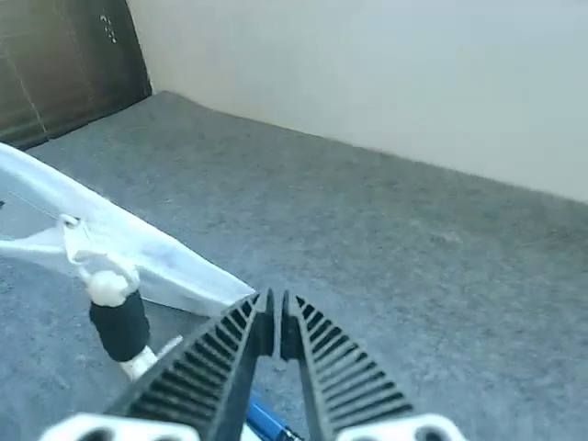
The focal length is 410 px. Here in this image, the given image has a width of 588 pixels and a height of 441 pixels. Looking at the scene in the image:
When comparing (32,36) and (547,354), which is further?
(32,36)

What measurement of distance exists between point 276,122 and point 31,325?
40.0cm

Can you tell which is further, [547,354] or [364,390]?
[547,354]

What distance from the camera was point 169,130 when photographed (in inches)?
23.79

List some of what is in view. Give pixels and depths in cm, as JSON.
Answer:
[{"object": "dark wood-grain panel", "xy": [55, 64], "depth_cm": 61.0}, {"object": "plain pale wall", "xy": [413, 83], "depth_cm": 46.0}]

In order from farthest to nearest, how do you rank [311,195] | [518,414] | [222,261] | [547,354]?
[311,195] > [222,261] > [547,354] > [518,414]

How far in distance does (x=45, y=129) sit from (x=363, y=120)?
1.576ft

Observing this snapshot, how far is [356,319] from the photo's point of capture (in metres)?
0.324

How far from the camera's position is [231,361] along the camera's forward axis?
9.7 centimetres

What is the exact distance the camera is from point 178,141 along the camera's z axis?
57.8 cm

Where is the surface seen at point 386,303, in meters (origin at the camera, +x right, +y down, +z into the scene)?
(0.066, 0.067, 0.335)

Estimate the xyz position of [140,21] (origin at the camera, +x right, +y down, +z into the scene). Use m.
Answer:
(-0.257, -0.311, 0.649)

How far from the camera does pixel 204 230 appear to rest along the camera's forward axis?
0.420 meters

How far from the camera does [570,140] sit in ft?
1.329

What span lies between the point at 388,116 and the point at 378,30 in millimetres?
97

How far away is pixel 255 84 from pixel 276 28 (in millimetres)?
92

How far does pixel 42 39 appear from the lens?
584 millimetres

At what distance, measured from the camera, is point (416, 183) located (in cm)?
46.6
